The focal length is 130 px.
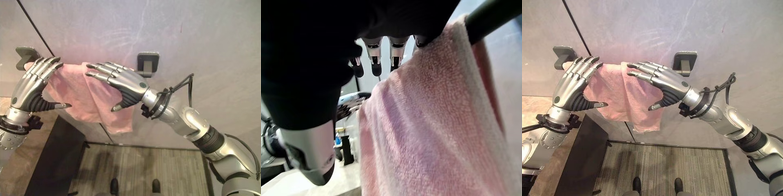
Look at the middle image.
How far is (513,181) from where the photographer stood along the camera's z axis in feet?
0.219

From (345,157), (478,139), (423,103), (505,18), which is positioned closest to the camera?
(505,18)

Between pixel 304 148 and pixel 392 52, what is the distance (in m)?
0.140

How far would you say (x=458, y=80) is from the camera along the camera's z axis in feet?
0.262

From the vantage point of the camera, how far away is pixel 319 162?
0.073m

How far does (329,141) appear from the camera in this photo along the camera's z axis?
73mm

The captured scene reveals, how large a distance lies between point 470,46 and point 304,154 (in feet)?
0.358

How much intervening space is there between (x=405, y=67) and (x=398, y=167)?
0.083 m

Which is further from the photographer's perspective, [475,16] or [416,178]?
[416,178]

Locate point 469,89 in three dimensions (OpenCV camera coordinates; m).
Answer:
(0.050, -0.008, 0.077)

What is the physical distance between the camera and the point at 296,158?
6.9 cm

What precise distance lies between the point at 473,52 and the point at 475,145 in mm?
55

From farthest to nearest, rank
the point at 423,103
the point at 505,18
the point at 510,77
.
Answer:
the point at 510,77 → the point at 423,103 → the point at 505,18

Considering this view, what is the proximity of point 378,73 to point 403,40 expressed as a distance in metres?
0.071

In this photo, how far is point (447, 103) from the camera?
0.085 m

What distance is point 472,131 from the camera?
78 mm

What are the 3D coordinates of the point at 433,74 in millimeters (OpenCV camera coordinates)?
(33, -20, 88)

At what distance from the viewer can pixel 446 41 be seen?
0.268ft

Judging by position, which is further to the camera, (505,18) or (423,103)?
(423,103)

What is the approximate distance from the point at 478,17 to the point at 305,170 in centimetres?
12.1

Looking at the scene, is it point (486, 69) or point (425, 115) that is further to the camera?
point (425, 115)

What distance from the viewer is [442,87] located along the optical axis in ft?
0.282

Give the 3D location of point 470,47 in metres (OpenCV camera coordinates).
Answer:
(0.048, -0.032, 0.073)
